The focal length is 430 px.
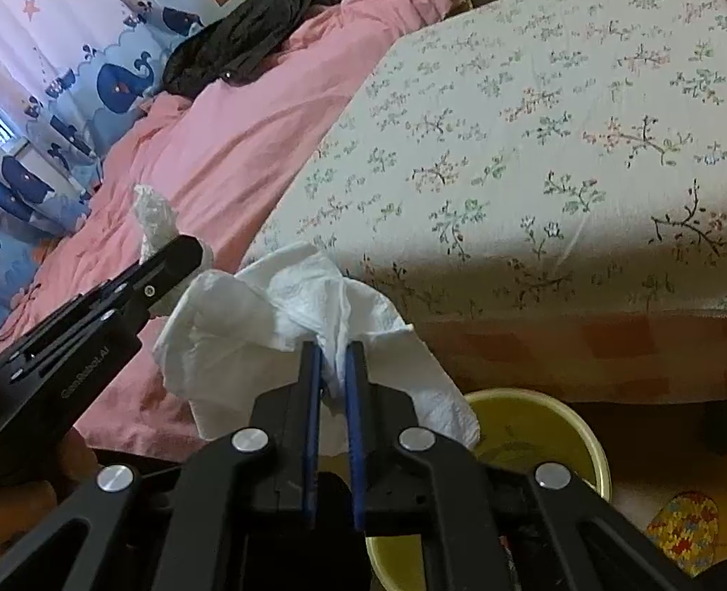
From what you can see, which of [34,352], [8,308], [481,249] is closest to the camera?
[34,352]

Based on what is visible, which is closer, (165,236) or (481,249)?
(165,236)

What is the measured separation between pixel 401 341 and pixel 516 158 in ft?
0.681

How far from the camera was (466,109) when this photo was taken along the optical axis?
37.3cm

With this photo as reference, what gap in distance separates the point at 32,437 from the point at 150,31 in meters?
1.860

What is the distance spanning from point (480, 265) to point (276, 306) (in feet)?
0.513

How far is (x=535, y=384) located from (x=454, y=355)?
8.7 centimetres

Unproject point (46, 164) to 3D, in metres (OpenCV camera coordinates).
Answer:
(-1.155, -0.453, 1.215)

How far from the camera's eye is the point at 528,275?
25.2 centimetres

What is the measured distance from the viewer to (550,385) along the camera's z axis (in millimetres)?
389

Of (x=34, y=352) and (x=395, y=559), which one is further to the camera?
(x=395, y=559)

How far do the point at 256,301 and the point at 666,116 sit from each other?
27.3 cm

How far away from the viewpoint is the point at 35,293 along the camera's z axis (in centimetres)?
99.6

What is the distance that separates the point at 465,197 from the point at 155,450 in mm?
342

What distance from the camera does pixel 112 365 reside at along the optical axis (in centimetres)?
13.1

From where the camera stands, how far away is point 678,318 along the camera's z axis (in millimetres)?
235

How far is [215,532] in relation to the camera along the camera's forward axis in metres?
0.056

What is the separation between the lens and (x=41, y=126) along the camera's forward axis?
3.663 ft

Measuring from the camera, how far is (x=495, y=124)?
33.2 centimetres

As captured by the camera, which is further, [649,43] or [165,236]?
[649,43]

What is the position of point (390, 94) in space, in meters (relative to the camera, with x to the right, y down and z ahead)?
(0.038, -0.254, 0.508)

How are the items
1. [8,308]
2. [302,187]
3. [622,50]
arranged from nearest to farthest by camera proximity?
[622,50]
[302,187]
[8,308]

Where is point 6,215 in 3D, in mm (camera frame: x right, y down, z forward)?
(-1207, -241, 1083)
